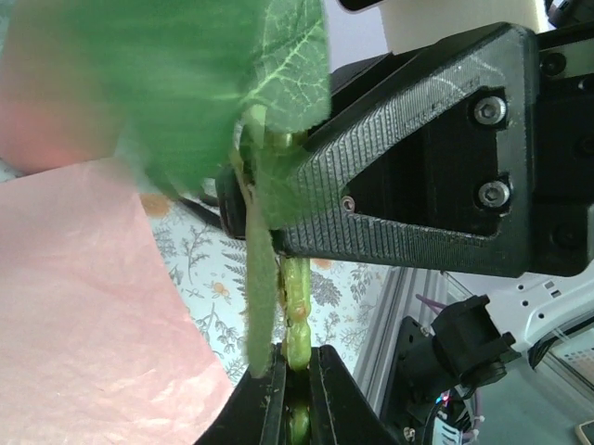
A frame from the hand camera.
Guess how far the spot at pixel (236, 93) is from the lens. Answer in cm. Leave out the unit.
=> 7.3
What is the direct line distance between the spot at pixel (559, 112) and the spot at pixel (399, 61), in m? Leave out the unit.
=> 0.045
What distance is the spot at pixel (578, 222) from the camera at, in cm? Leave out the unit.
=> 10.5
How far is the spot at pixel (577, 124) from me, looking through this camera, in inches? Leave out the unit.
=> 4.1
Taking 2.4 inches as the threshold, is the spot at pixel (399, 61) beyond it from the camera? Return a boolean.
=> True
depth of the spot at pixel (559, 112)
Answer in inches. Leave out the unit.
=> 4.2
